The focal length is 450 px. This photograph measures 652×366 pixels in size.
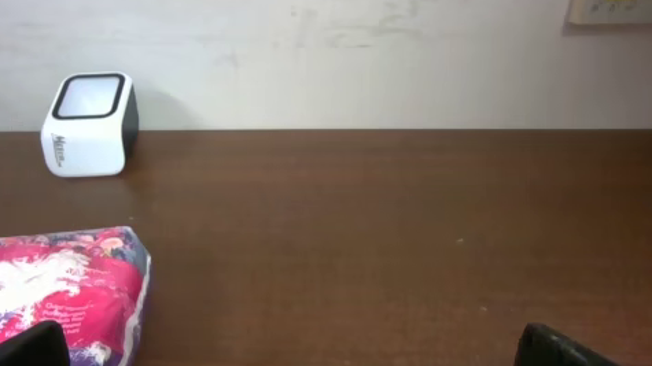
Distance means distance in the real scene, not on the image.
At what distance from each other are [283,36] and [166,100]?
0.184m

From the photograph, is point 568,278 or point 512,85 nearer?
point 568,278

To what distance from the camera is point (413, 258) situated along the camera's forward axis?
38.9cm

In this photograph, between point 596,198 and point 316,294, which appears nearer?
point 316,294

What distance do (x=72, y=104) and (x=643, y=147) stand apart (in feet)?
2.335

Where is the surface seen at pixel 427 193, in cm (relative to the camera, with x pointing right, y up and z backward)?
(10.7, -1.2, -48.6)

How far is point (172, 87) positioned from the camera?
59.0 centimetres

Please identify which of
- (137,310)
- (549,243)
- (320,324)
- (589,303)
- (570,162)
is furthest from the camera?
(570,162)

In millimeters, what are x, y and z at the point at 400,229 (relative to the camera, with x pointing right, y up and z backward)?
(69, -44, -428)

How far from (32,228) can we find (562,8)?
65.2cm

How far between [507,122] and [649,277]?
0.309 m

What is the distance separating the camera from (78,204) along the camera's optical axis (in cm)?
44.5

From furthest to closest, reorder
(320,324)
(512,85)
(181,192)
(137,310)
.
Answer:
(512,85), (181,192), (320,324), (137,310)

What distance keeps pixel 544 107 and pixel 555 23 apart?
0.111m

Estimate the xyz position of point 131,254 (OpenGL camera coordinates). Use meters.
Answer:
(-0.134, -0.049, -0.294)

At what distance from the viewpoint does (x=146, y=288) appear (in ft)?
0.955

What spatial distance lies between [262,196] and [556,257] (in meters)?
0.278

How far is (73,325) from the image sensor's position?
231mm

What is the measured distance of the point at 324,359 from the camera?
0.294 metres

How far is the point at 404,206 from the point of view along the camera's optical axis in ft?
1.516

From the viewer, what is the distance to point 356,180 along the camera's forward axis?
50.8 cm

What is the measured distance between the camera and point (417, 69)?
1.967ft

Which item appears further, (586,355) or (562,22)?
(562,22)
